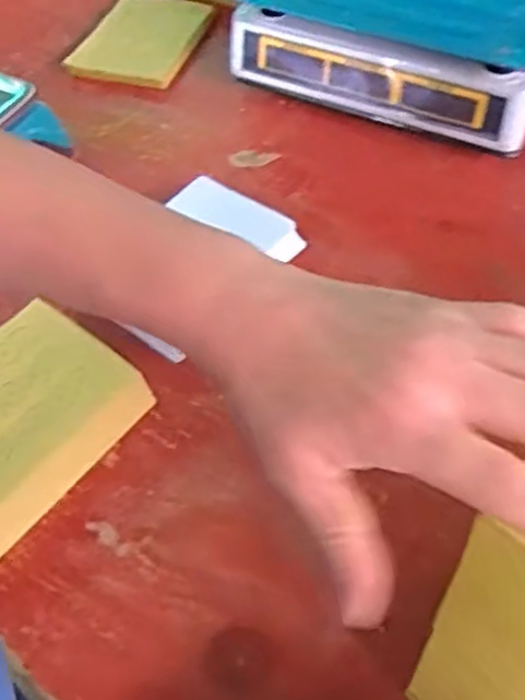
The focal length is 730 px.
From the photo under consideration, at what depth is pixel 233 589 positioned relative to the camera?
1.588ft

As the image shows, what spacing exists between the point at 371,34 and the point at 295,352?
0.509 m

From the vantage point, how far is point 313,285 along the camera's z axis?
297 millimetres

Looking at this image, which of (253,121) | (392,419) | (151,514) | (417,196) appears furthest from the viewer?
(253,121)

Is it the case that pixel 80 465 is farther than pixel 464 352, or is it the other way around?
pixel 80 465

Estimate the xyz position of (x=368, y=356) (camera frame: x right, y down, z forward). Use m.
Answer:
(0.039, 0.002, 0.264)

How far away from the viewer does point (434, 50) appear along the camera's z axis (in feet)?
2.114

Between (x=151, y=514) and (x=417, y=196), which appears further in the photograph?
(x=417, y=196)

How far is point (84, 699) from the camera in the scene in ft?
1.492

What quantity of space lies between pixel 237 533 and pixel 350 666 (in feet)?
0.358

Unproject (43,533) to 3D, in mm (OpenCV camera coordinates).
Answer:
(-145, 121, 513)

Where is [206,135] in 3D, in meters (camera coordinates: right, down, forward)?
(-0.057, -0.226, 0.752)

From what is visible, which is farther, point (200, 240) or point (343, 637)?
point (343, 637)

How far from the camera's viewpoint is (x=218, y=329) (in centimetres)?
28.1

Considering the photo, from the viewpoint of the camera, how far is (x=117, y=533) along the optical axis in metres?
0.506

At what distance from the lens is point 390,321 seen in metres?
0.279

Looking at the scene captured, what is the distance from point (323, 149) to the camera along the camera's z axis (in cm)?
70.8

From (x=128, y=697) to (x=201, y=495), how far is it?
12.7 centimetres

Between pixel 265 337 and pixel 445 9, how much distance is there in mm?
555

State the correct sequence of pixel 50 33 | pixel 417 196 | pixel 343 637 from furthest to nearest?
pixel 50 33
pixel 417 196
pixel 343 637

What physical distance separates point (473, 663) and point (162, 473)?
10.30 inches

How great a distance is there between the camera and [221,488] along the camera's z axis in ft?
1.708
